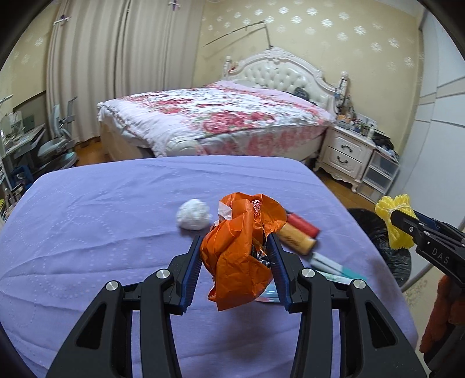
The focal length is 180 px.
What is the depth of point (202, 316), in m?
0.143
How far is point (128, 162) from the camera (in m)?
0.354
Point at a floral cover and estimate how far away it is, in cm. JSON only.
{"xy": [223, 117], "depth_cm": 69.8}
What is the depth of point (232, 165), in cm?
38.5
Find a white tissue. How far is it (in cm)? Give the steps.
Position in the image: (192, 215)
Endpoints: (193, 199), (193, 230)
Size in the image = 230 − 199 = 31 px
True size ≈ 4.0 cm
Depth = focal length × true size / size in the image = 180 × 4.0 / 31 = 23.2 cm
